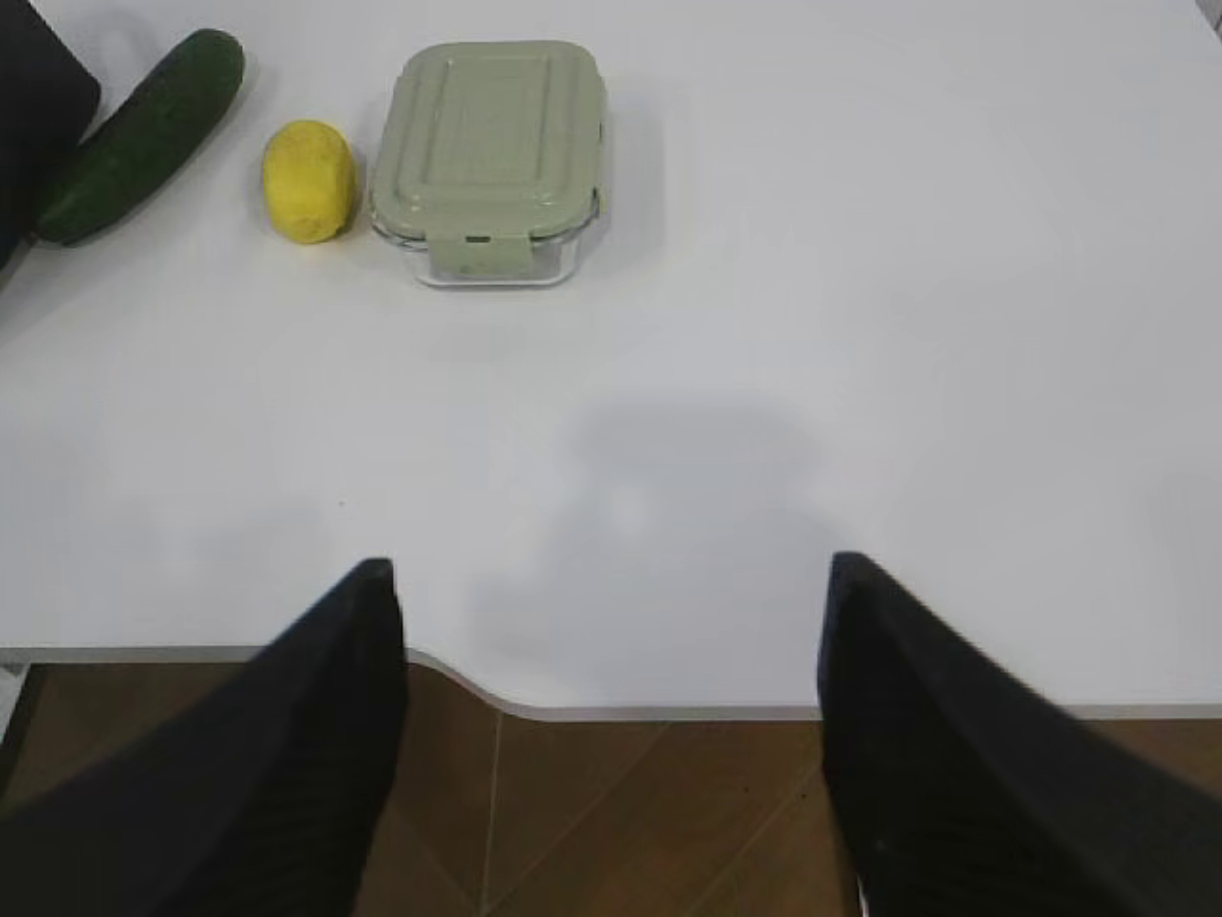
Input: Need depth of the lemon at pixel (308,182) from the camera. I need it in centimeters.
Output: 46.4
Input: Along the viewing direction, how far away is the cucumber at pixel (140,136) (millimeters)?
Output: 498
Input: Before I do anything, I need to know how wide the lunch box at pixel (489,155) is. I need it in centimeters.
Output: 10.8
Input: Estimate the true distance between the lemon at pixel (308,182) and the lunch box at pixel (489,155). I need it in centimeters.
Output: 9.9
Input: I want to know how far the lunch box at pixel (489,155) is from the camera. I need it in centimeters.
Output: 43.3
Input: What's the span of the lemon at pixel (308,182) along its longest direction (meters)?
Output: 0.065
